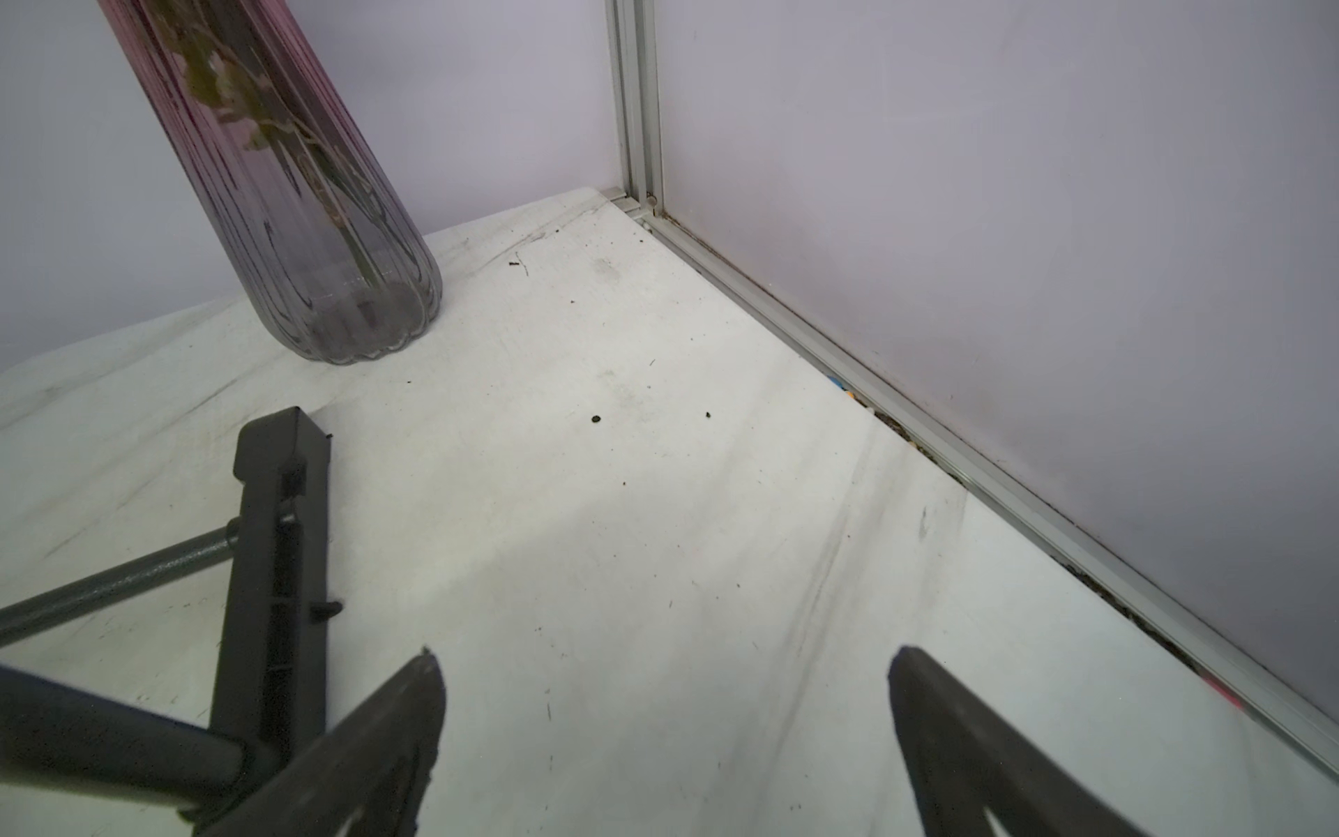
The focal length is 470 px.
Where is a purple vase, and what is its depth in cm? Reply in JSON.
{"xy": [323, 242], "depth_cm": 25.3}
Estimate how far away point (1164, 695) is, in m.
0.166
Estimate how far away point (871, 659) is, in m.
0.176
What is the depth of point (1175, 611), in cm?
20.9
